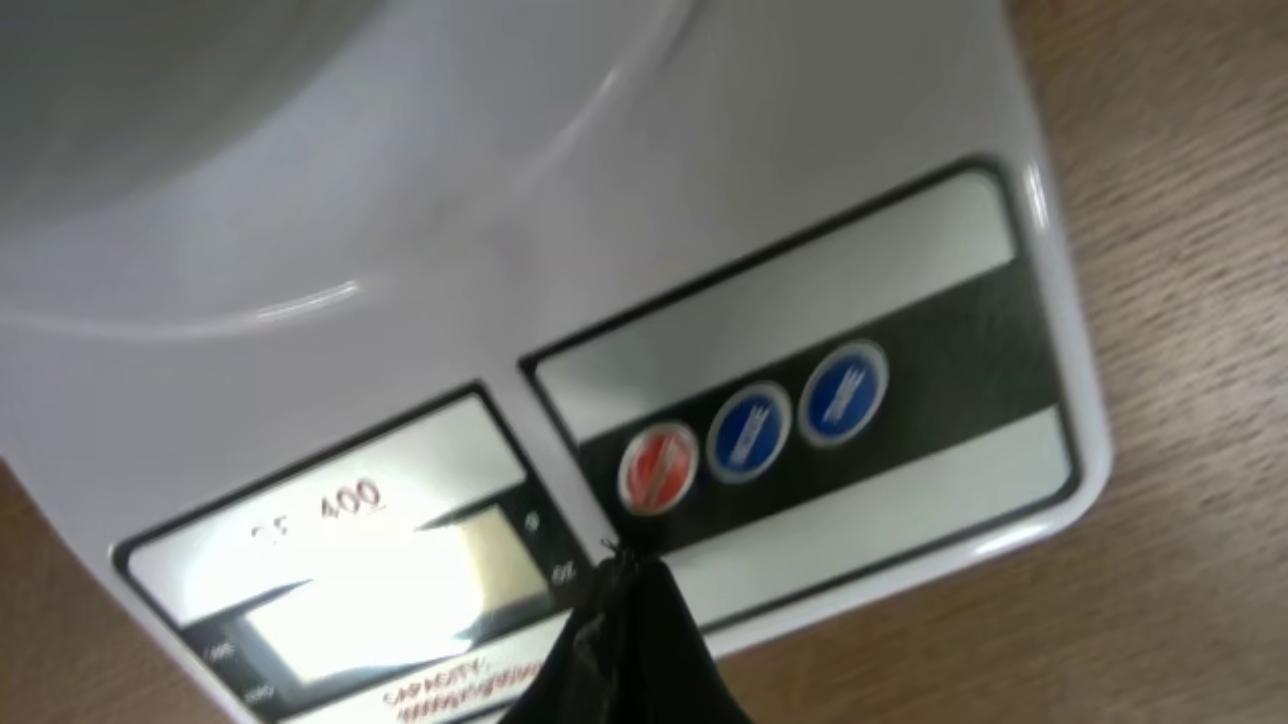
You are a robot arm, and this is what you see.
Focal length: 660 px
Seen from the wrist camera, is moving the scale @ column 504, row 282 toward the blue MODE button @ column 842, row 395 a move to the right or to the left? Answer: Right.
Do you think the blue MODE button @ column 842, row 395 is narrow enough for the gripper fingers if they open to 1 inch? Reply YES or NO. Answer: YES.
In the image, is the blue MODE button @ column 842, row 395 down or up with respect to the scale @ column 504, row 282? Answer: Down.
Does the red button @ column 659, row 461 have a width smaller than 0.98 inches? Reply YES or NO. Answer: YES.
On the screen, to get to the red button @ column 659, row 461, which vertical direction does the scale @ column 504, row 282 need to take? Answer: Down.
